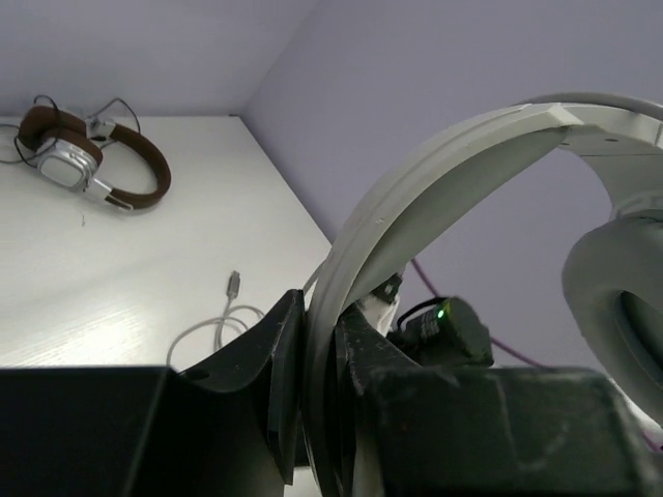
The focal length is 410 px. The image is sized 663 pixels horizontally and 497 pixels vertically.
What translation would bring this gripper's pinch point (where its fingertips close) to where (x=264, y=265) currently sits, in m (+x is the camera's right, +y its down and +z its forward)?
(-0.120, 0.004, 0.580)

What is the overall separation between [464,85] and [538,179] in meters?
0.202

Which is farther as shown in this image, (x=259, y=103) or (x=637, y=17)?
(x=259, y=103)

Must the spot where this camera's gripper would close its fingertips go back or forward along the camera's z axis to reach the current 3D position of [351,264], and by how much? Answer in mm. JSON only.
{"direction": "back", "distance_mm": 40}

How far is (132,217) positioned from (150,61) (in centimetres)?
26.2

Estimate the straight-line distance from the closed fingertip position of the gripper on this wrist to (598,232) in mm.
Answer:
113

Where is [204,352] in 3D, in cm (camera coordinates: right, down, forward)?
(-18.1, 13.7, 56.3)

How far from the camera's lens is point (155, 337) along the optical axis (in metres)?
0.531

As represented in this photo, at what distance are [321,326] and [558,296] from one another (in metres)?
0.715

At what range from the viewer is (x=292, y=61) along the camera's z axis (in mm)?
838

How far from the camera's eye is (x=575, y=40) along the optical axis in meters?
0.590

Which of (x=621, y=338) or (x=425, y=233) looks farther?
(x=621, y=338)

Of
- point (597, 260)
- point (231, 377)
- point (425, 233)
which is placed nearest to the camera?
point (231, 377)

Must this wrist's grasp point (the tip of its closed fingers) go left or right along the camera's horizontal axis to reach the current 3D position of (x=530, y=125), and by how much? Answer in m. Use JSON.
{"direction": "right", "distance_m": 0.063}

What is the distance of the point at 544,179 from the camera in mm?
663

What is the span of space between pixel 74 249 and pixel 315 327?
52.9 centimetres

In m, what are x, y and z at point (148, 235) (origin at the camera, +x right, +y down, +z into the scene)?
(-0.279, -0.028, 0.606)

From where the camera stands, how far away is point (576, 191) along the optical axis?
64.5 cm

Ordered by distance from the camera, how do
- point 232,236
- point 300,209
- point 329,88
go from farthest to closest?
1. point 300,209
2. point 329,88
3. point 232,236

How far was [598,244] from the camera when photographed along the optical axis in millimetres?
158

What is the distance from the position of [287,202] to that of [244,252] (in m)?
0.202

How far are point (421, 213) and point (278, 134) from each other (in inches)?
33.01

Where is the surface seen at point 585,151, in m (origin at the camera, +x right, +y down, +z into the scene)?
(0.088, -0.036, 0.140)

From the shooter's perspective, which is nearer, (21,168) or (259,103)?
(21,168)

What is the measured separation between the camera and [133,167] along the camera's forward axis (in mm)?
650

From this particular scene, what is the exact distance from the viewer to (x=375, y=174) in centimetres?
81.7

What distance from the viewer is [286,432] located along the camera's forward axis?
0.307ft
